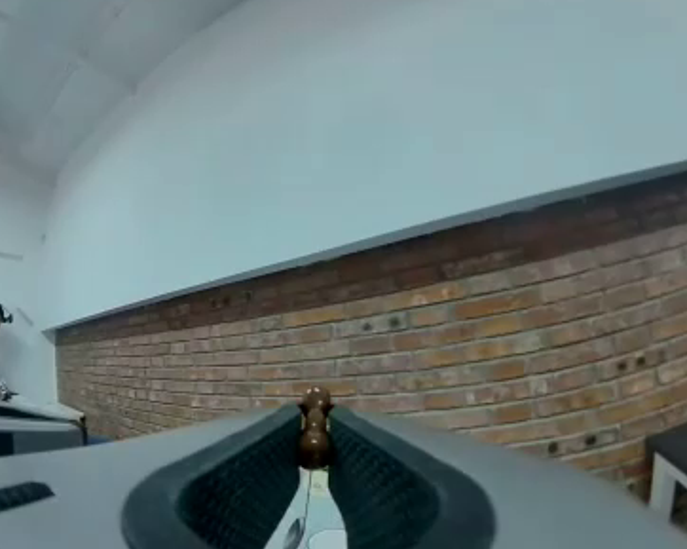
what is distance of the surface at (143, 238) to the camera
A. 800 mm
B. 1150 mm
B
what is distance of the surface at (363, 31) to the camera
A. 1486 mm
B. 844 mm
B
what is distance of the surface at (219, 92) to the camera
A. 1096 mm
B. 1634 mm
A
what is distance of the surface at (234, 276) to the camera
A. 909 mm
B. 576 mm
A
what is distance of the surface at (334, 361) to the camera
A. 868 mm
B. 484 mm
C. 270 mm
A
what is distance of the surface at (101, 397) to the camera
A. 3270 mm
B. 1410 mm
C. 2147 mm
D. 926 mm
B
